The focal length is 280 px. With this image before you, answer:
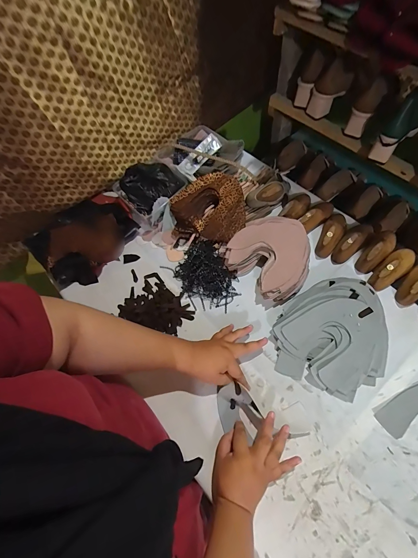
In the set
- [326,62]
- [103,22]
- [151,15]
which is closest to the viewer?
[103,22]

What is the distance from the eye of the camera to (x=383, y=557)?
439mm

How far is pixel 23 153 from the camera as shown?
0.633 metres

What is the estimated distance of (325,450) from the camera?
507 mm

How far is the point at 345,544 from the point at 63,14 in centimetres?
107.7

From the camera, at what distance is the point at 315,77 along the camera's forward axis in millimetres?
728

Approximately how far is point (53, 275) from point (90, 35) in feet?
1.767

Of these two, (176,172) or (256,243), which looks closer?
(256,243)

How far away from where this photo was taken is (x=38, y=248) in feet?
2.579

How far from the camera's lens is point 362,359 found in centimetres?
54.1

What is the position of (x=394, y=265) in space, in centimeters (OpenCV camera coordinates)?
(40.8, -2.9, 60.8)

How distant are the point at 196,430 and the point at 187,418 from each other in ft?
0.091

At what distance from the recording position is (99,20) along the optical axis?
559mm

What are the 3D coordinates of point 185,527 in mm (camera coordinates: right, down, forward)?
(-33, 346, 386)

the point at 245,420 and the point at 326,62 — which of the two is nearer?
the point at 245,420

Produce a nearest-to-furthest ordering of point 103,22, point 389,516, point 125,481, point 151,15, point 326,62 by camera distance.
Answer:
point 125,481 < point 389,516 < point 103,22 < point 151,15 < point 326,62

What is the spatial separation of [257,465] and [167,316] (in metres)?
0.335

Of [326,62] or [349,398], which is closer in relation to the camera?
[349,398]

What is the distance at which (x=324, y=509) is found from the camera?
0.470m

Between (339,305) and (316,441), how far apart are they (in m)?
0.263

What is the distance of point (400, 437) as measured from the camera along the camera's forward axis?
511 mm

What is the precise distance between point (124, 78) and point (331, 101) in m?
0.537

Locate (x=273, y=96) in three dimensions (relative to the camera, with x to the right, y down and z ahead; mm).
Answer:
(196, -554, 842)
